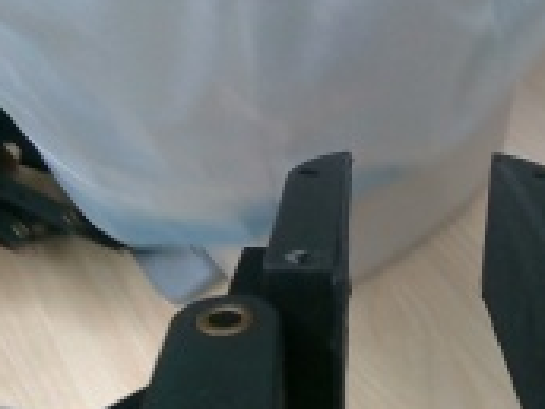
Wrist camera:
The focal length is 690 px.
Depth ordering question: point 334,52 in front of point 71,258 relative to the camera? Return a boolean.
True
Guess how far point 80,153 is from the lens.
~0.215 m
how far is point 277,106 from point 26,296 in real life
~0.252 m
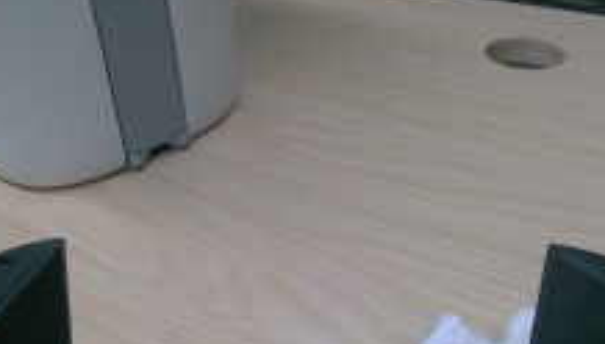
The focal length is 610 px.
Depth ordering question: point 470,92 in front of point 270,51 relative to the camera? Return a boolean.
True
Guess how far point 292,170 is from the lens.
~0.318 m
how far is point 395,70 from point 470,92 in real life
~0.053 m
